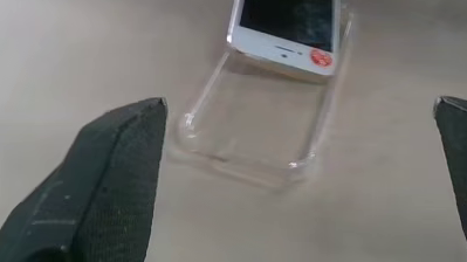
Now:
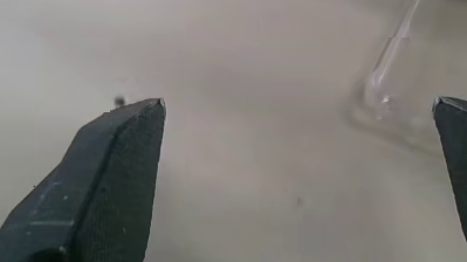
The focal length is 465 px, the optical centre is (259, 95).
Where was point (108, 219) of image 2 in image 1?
on the gripper
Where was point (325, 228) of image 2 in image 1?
out of view
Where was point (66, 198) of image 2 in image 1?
on the gripper
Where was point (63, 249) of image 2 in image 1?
on the gripper
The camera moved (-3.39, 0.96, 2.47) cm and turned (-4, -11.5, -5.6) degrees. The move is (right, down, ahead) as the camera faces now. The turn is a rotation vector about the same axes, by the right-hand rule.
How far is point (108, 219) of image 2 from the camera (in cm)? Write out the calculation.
Same point in image 1: it moves with the camera, so can't triangulate
Depth by eye ≈ 6.7 cm
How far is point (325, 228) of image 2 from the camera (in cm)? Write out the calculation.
Same point in image 1: out of view, so can't triangulate
Depth by eye ≈ 12.6 cm
